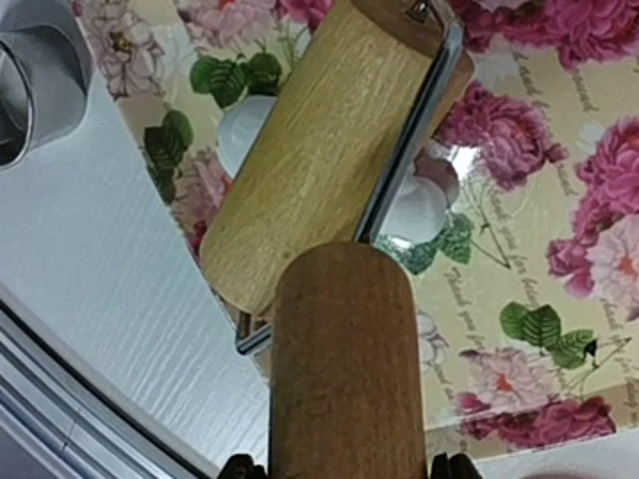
(1) Tell me the distance between the flowered board at (x=630, y=267) and the wooden rolling pin at (x=313, y=167). Reply in plain English.
Solution: approx 10.9cm
(2) How wide is the wooden rolling pin at (x=313, y=167), so I know how far to open the claw? Reply in plain English.
Solution: Looks like 3.2cm.
(3) Tell me how far into the scene the wooden rolling pin at (x=313, y=167) sits, measured from the camera. Reply in plain English.
Solution: About 15.0cm from the camera.
